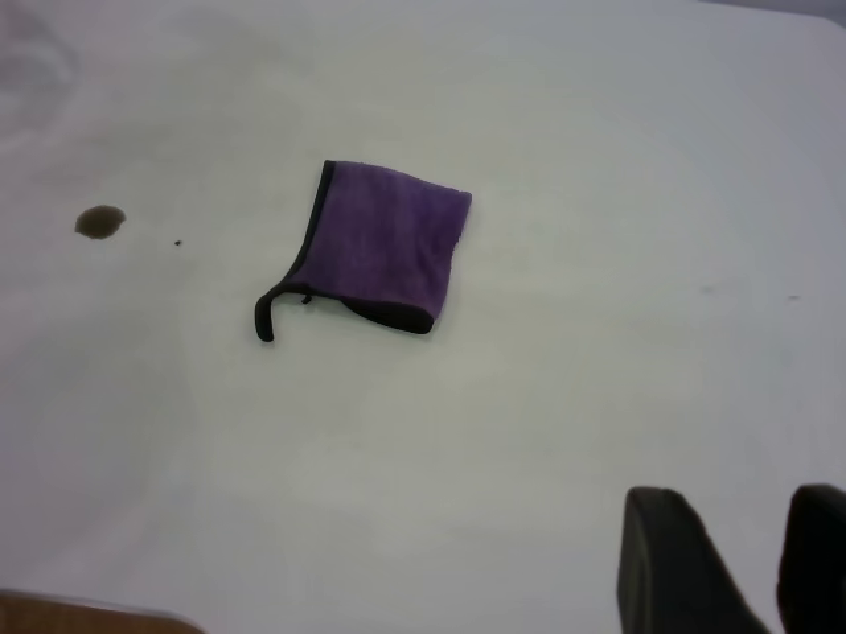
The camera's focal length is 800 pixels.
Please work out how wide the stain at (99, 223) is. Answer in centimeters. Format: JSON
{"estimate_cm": 3.0}
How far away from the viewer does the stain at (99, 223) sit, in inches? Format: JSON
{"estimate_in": 22.8}
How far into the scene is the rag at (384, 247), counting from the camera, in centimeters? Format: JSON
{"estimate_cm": 56.7}
